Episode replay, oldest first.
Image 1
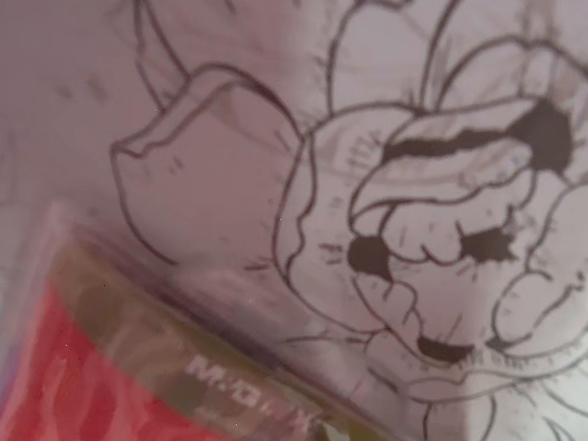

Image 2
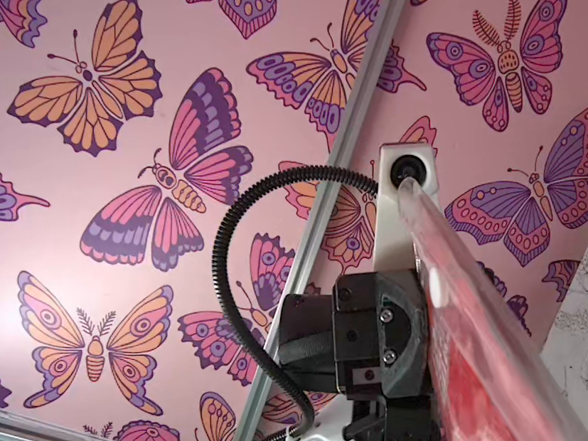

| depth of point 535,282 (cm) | 71.6 |
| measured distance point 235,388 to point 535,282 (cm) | 51.3 |
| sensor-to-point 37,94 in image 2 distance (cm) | 76.6 |
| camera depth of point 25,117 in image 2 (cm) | 77.4 |
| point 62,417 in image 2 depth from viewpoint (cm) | 85.1 |
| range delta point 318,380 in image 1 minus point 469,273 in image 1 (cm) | 2.1 |
